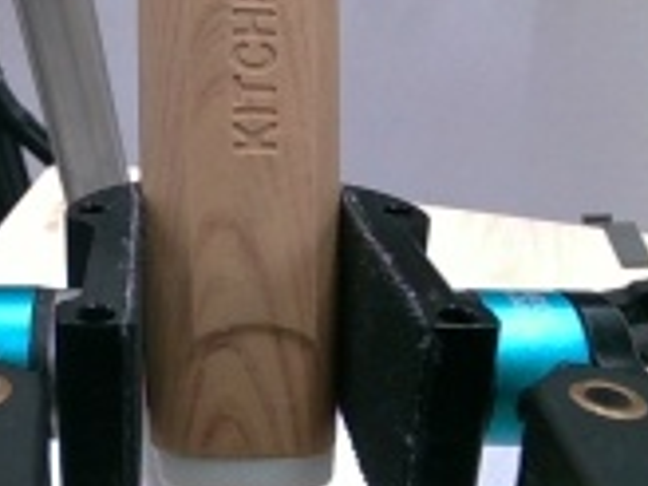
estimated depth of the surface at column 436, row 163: 1.8 m
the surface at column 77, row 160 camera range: 0.2 m
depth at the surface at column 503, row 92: 2.0 m
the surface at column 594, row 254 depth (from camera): 0.6 m
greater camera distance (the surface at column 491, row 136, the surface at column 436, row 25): the surface at column 436, row 25
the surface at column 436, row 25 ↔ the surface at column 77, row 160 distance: 2.1 m
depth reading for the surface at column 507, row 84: 2.0 m
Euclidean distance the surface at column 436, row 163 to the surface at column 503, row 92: 0.3 m
